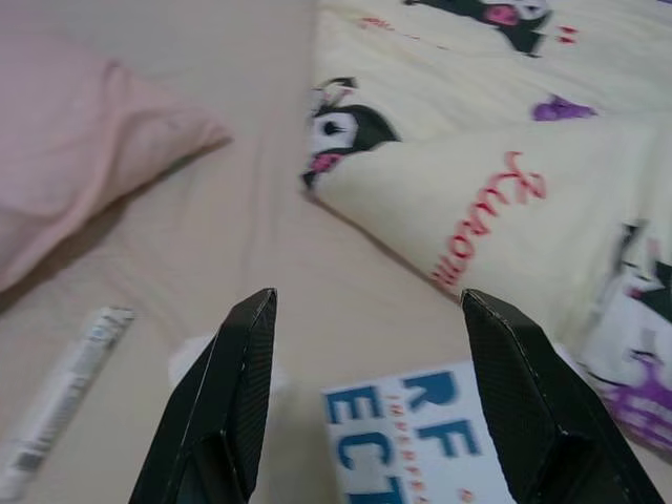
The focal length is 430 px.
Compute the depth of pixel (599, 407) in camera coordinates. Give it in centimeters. 7.1 cm.
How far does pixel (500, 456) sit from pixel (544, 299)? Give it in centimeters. 29.5 cm.
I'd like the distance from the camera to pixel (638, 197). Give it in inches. 14.1 in.
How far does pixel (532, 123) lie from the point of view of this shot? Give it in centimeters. 41.1 cm.
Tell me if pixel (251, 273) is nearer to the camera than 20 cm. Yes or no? No.
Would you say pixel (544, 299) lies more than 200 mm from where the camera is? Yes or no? Yes.
